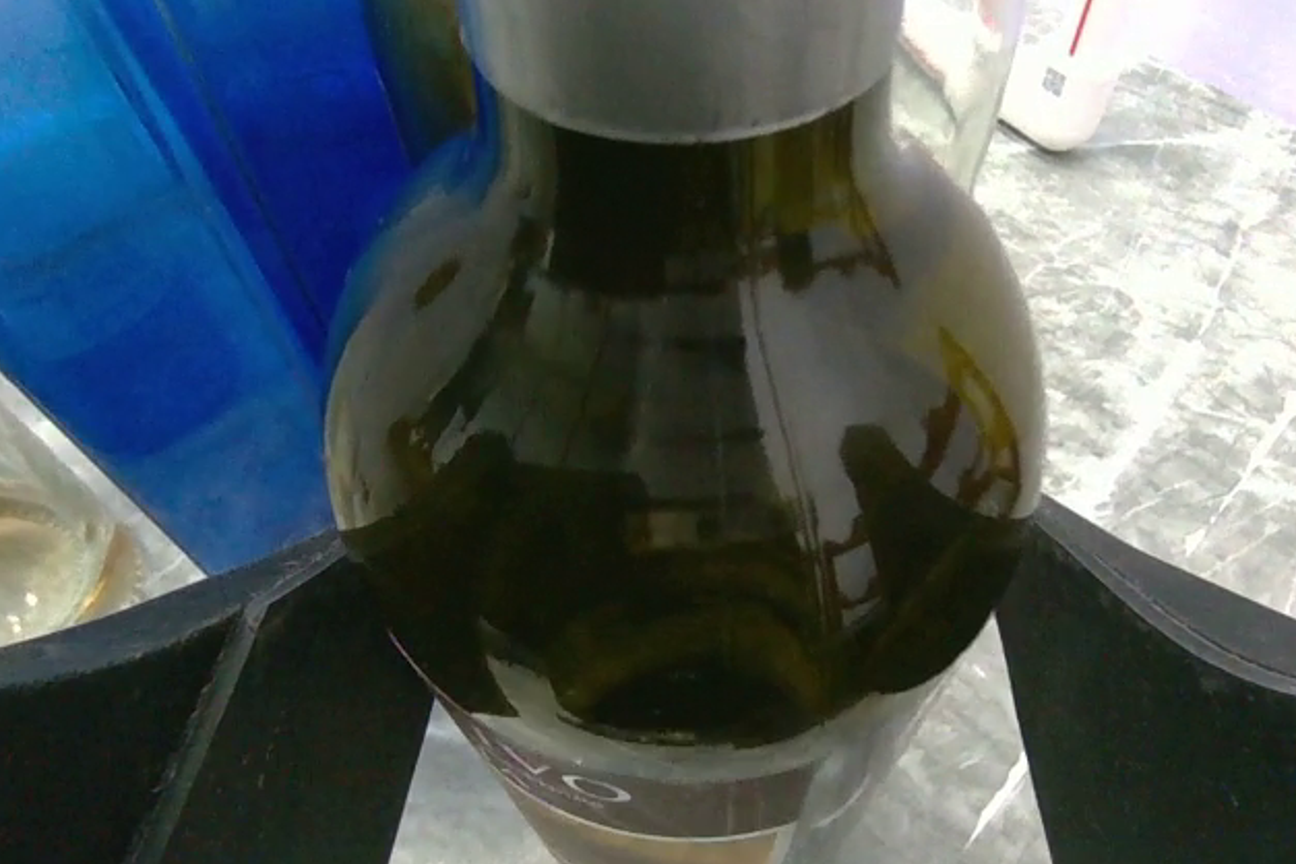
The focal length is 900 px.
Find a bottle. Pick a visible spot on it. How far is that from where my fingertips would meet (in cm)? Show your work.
Where the fingertips would meet: pixel (725, 497), depth: about 14.9 cm
Bottle: pixel (687, 399), depth: about 7.1 cm
Ahead = object depth - fingertip depth = 7.1 - 14.9 = -7.8 cm
Right of the fingertips: about 0.0 cm
Down from the fingertips: about -1.7 cm
Distance = sqrt(ahead^2 + right^2 + down^2) = sqrt((-7.8)^2 + 0.0^2 + (-1.7)^2) = 8.0 cm
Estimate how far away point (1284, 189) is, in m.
0.41
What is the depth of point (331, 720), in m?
0.10
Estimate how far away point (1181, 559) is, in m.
0.29
